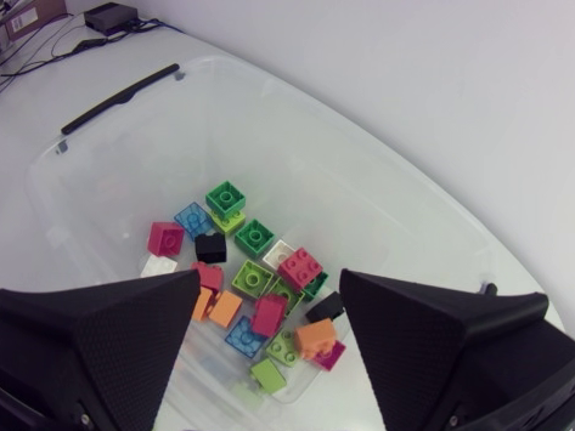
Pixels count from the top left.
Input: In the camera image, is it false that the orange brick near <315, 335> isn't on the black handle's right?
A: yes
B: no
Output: A
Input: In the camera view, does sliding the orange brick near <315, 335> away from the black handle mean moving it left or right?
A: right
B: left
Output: A
